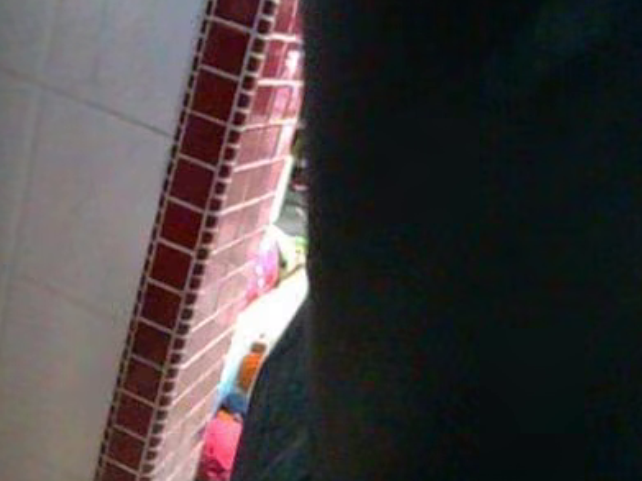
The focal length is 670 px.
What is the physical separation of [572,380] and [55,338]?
34.52 inches

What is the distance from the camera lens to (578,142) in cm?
5.9

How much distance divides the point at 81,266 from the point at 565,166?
817 mm

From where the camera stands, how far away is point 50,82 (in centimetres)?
76.6

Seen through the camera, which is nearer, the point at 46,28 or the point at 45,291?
the point at 46,28

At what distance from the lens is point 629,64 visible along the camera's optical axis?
5.6cm

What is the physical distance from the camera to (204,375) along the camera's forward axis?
897mm

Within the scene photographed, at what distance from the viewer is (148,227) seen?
0.767 metres

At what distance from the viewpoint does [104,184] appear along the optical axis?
0.776 meters

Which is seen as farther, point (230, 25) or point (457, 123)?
point (230, 25)

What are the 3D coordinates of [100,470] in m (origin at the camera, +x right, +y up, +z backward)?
(-0.270, -0.282, -0.876)

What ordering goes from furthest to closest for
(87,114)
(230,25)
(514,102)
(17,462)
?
1. (17,462)
2. (87,114)
3. (230,25)
4. (514,102)

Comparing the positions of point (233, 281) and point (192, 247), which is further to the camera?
point (233, 281)

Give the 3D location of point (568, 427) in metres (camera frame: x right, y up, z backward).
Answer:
(0.024, -0.018, -0.065)

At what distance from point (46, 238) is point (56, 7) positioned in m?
0.270

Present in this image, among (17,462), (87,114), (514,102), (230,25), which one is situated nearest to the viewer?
(514,102)

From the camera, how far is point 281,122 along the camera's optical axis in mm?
789

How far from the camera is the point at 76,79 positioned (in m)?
0.752

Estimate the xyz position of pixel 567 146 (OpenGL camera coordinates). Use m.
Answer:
(0.022, 0.009, -0.059)

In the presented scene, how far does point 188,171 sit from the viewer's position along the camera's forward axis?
0.725m

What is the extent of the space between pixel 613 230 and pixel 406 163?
0.020 meters

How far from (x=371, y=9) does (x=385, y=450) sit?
0.145ft

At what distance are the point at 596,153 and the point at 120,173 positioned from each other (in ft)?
2.460
